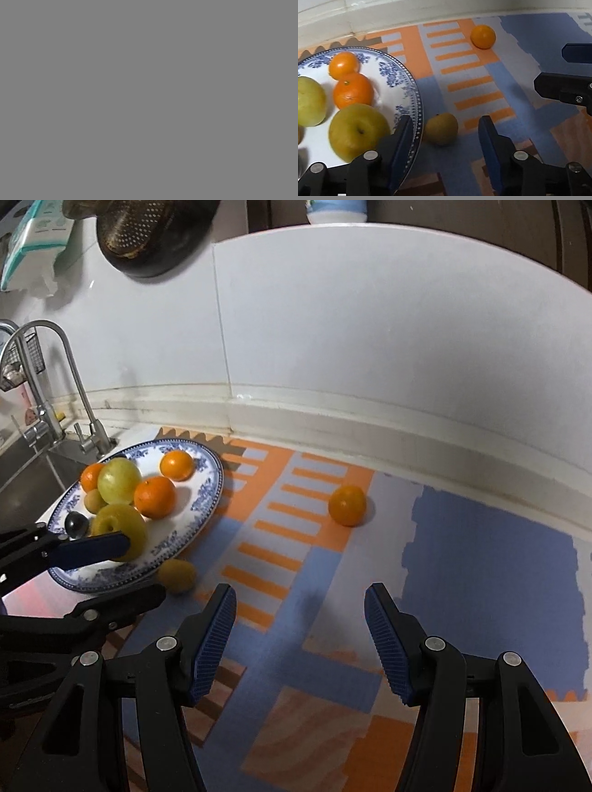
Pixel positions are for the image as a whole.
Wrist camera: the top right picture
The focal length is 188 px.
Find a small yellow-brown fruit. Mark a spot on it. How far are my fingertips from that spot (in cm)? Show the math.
Where the fingertips would meet: pixel (445, 121), depth ≈ 13.1 cm
Small yellow-brown fruit: pixel (441, 128), depth ≈ 14.1 cm
Forward = object depth − fingertip depth = 14.1 − 13.1 = 1.0 cm
Right of the fingertips ≈ -0.3 cm
Down from the fingertips ≈ 0.8 cm
Total distance = √(forward² + right² + down²) = √(1.0² + (-0.3)² + 0.8²) = 1.3 cm
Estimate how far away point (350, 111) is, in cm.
11.8
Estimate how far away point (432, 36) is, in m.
0.26
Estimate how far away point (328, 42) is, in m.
0.25
